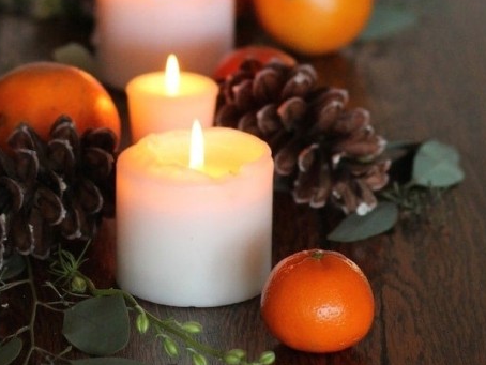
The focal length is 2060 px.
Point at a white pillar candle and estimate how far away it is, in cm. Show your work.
Pixel: (194, 218)
Opposite edges: (178, 305), (210, 128)
Span in pixels = √((210 − 178)² + (305 − 128)²) = 180 px
Actual span ≈ 8.8 cm
Depth = focal length × actual span ÷ span in pixels = 2060 × 8.8 ÷ 180 = 100.7 cm
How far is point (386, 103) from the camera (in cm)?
129.1
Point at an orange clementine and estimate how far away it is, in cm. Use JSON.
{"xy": [43, 102], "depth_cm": 111.5}
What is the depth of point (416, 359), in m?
0.973
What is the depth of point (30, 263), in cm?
104.7
